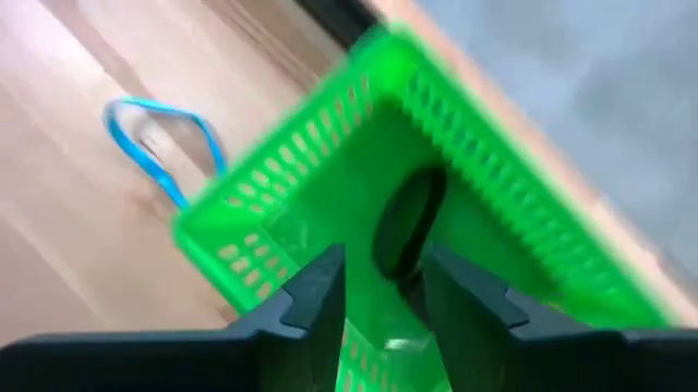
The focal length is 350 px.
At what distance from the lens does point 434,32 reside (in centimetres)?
18.3

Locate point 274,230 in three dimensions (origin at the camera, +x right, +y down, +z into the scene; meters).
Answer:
(-0.041, 0.017, 0.176)

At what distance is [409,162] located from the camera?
17.8 cm

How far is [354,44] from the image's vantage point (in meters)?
0.17

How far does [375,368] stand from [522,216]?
0.10 metres

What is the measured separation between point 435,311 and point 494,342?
0.03m

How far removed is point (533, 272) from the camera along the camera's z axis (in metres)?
0.17

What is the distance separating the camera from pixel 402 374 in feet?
0.57

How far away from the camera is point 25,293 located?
17.5 centimetres

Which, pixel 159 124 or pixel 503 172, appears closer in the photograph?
pixel 503 172

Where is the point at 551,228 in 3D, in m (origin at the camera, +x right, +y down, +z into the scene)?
(0.077, 0.013, 0.138)

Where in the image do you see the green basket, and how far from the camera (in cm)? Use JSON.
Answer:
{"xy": [513, 218], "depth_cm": 15.8}

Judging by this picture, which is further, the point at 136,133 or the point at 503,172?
the point at 136,133

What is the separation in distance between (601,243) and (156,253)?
19.7cm

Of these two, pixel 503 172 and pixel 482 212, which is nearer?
pixel 503 172

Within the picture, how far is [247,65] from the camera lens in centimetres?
18.2

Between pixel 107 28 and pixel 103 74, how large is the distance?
0.02m

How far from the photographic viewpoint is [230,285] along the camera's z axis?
0.12 metres
